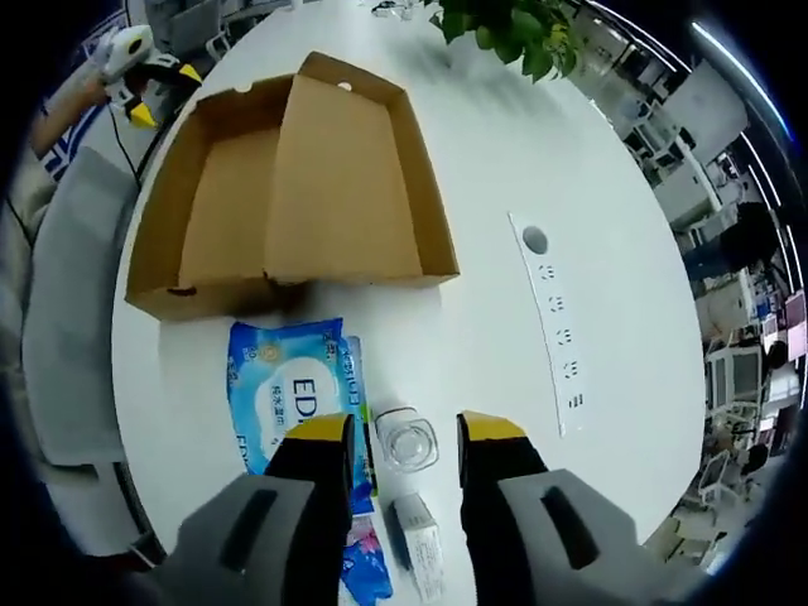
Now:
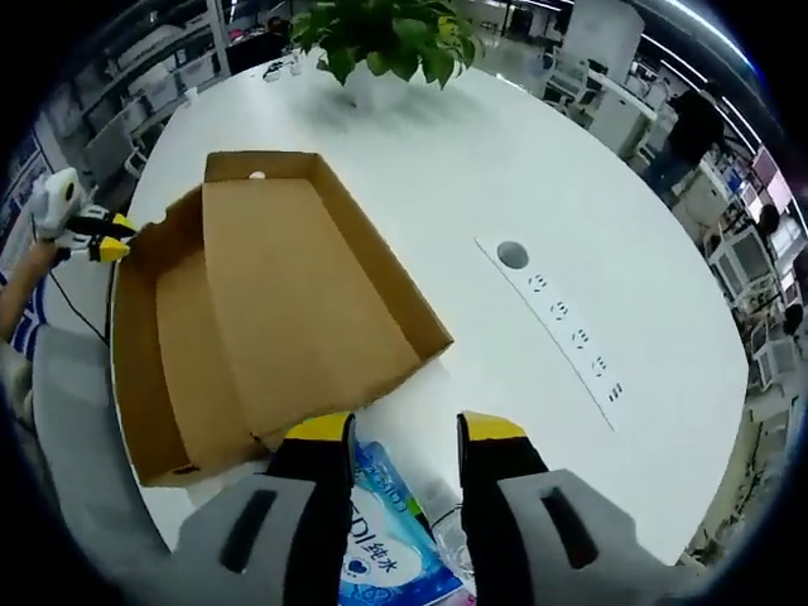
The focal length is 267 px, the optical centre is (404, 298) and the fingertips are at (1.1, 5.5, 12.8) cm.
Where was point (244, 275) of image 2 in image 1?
[310, 154]
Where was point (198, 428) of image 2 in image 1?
[201, 266]
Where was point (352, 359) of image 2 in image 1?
[371, 252]
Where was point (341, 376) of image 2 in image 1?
[351, 259]
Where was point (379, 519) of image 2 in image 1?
[330, 405]
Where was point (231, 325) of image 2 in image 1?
[285, 184]
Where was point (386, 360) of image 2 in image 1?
[394, 262]
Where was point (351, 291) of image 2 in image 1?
[391, 203]
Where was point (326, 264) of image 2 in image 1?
[378, 175]
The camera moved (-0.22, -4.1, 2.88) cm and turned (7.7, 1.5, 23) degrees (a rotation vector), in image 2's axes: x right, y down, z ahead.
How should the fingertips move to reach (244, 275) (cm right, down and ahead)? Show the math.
Match in image 1: (310, 154)
Lens distortion: too large to triangulate
Depth ~ 19.3 cm
Right of the camera ~ -13.4 cm
Down from the camera ~ -1.9 cm
From the fingertips = (right, down, depth) - fingertips = (-13.4, -1.9, 19.3) - (1.1, 5.5, 12.8) = (-14.5, -7.4, 6.5) cm
Between the fingers? no
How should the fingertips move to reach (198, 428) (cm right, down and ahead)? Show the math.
Match in image 1: (201, 266)
Lens distortion: too large to triangulate
Depth ~ 19.3 cm
Right of the camera ~ -21.8 cm
Down from the camera ~ 13.8 cm
From the fingertips = (right, down, depth) - fingertips = (-21.8, 13.8, 19.3) - (1.1, 5.5, 12.8) = (-22.9, 8.3, 6.5) cm
Between the fingers? no
